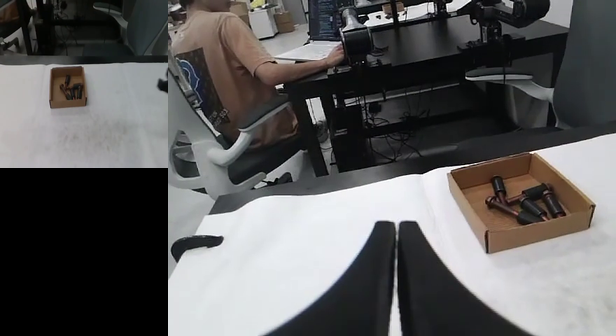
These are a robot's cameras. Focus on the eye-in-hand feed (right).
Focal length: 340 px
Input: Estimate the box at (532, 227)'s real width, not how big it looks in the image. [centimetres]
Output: Somewhere near 16.1 centimetres.
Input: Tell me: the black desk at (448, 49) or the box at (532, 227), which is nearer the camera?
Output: The box is in front.
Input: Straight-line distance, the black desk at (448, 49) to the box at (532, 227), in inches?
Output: About 44.6 inches.
